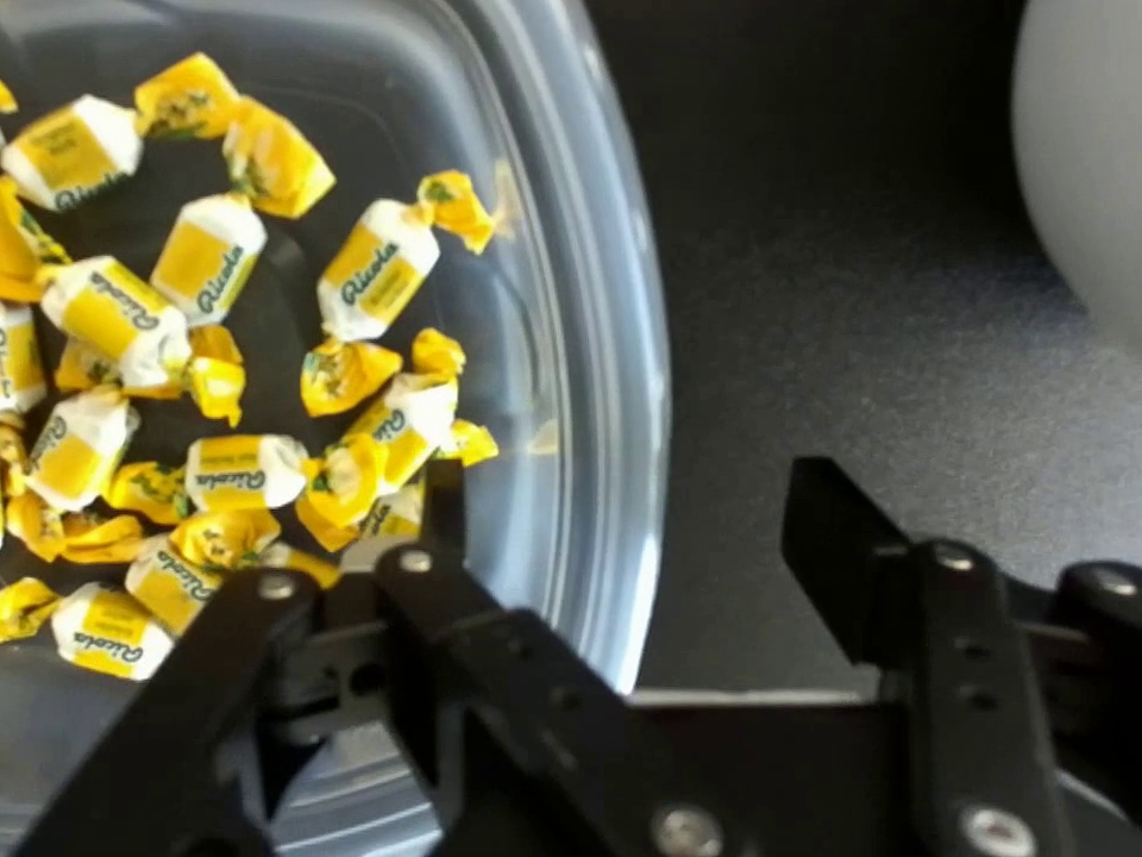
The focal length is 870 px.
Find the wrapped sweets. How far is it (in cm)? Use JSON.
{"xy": [114, 317], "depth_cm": 16.0}
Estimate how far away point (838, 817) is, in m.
0.081
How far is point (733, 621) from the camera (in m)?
0.210
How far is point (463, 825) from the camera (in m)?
0.081
